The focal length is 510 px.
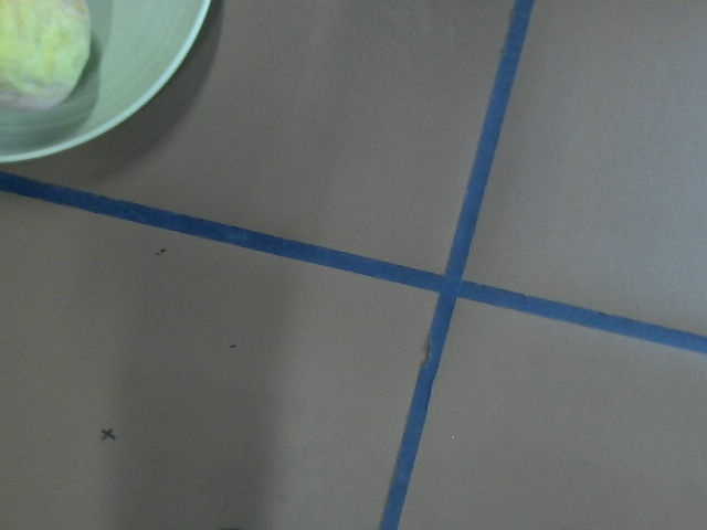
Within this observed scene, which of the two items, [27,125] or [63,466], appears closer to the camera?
[27,125]

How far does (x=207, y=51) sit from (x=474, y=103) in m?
0.146

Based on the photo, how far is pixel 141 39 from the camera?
0.257m

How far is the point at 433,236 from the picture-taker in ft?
0.926

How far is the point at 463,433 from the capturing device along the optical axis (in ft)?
0.954

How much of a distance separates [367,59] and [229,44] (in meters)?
0.074

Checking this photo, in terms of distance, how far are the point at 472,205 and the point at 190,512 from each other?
0.770 feet

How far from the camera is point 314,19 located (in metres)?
0.273

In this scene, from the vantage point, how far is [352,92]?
27.6 cm

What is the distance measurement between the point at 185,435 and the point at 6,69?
0.199m

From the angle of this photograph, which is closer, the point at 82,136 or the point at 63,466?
the point at 82,136

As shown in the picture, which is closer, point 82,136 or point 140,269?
point 82,136

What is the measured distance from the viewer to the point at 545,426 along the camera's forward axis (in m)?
0.292

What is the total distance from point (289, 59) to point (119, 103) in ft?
0.293

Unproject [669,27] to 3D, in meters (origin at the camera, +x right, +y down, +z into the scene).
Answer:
(0.173, -0.130, 0.279)

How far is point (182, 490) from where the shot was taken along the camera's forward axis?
0.946 feet

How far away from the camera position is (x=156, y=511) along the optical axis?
289 millimetres

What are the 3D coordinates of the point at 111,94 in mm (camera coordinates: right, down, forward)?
(-122, -85, 256)

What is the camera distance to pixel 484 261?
28.4cm

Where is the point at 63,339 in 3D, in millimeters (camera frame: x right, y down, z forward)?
(-160, 42, 280)

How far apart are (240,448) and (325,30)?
23.5 cm
